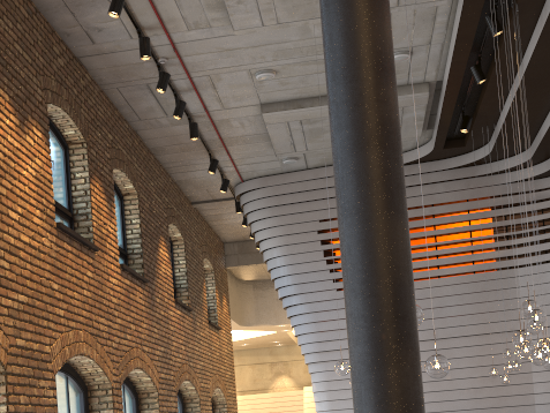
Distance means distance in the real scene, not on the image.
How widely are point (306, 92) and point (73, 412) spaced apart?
18.6 ft

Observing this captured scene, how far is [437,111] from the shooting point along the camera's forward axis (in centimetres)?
1607

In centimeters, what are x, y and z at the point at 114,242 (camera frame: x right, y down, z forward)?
(-209, 46, 1332)

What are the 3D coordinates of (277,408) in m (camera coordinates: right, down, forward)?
(0.13, 7.28, 36.44)

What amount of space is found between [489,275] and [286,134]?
446 centimetres

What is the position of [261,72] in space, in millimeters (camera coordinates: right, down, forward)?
(-197, -1697, 13635)

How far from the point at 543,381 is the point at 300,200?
527 cm

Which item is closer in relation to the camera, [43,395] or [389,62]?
[389,62]

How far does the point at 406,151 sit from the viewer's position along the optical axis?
60.1 ft

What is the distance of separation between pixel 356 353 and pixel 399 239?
64cm

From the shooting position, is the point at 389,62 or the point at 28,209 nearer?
the point at 389,62

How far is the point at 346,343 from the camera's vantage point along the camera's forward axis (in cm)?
1837

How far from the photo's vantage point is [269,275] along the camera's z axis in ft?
101

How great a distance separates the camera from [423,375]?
17.8 meters

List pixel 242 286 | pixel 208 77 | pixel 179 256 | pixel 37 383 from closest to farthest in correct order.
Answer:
1. pixel 37 383
2. pixel 208 77
3. pixel 179 256
4. pixel 242 286

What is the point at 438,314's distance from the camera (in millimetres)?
17869

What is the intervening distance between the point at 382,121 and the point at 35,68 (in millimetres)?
6018

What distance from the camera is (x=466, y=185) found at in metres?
18.2

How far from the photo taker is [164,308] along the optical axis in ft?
53.4

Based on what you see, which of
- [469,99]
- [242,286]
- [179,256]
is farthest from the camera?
[242,286]

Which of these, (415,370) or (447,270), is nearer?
(415,370)

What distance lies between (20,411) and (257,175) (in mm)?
10580

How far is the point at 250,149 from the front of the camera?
56.3ft
